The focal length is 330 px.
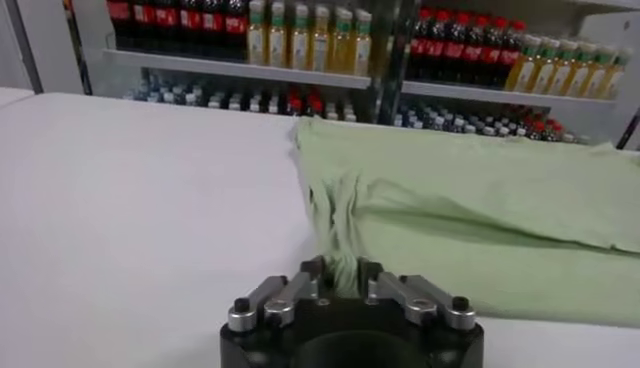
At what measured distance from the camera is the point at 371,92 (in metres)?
1.155

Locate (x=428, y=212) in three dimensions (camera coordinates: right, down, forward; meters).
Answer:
(0.102, 0.025, 0.311)

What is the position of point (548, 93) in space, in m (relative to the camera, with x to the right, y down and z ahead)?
(0.883, -0.358, 1.264)

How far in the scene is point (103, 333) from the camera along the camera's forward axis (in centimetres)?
18.5

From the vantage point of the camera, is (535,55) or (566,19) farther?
(566,19)

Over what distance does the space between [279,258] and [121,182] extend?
0.174m

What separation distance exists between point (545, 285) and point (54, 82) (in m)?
2.237

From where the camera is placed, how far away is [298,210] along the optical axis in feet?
0.989

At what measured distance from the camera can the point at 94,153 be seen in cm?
34.1

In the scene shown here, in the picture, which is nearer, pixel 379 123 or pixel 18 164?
pixel 18 164

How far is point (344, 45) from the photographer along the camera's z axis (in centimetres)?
113.1

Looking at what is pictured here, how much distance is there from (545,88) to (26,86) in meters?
2.450

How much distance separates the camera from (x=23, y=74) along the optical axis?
5.496ft

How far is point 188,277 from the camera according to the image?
22.5cm

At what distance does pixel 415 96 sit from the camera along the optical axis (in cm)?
142.9

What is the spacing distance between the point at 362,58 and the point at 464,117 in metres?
0.596

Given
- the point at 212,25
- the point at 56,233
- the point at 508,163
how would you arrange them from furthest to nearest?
the point at 212,25 > the point at 508,163 > the point at 56,233

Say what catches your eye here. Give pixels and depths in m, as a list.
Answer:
- shirt (480,211): 0.313 m
